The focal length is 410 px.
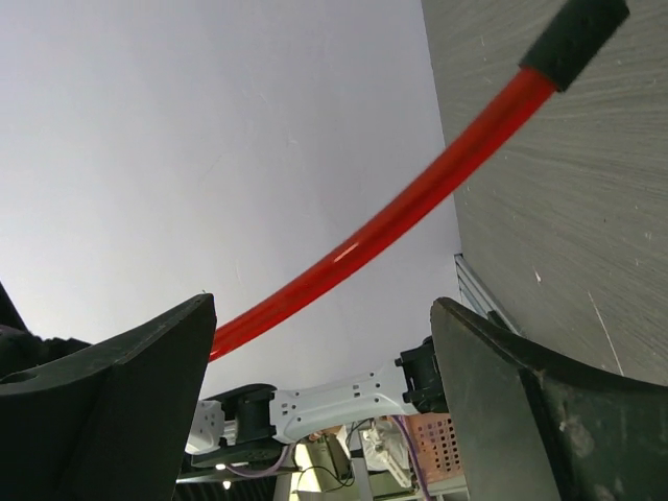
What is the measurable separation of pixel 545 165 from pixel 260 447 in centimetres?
48.0

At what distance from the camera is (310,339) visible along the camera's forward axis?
879 mm

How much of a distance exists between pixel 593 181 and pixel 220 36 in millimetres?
634

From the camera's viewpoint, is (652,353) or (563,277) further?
(563,277)

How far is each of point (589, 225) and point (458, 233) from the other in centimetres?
51.0

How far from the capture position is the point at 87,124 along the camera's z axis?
73.2cm

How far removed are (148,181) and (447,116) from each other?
21.39 inches

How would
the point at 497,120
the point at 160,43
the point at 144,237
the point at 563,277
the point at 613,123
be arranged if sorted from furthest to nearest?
the point at 144,237 → the point at 160,43 → the point at 563,277 → the point at 613,123 → the point at 497,120

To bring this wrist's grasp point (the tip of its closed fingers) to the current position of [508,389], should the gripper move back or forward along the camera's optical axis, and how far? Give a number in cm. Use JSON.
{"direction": "back", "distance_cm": 6.3}

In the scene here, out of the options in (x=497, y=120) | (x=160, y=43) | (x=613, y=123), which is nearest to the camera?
(x=497, y=120)

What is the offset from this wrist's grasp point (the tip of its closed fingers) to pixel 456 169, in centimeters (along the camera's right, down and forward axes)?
(4.5, -4.6, -1.2)

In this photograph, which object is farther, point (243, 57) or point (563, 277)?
point (243, 57)

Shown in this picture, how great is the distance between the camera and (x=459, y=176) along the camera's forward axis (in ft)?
0.453

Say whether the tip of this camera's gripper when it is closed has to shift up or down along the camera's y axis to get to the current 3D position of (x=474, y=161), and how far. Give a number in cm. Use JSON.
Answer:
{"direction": "up", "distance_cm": 4.9}

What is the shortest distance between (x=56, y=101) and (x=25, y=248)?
0.996ft

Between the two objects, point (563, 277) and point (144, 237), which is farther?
point (144, 237)

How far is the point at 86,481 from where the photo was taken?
73mm

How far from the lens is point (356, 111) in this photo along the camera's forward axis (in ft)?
2.383

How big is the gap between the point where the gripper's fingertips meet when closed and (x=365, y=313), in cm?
72.1

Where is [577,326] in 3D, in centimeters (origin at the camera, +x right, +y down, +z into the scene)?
(21.5, 6.1, 35.1)

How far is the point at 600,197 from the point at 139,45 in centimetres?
72.8

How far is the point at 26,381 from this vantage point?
71mm

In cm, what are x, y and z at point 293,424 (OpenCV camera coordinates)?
(-4.6, 22.7, 54.8)

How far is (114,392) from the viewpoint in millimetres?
79

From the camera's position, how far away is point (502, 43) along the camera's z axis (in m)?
0.367

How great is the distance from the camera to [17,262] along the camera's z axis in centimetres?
82.4

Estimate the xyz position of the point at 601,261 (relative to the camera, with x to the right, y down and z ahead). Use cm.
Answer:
(19.5, 0.4, 29.0)
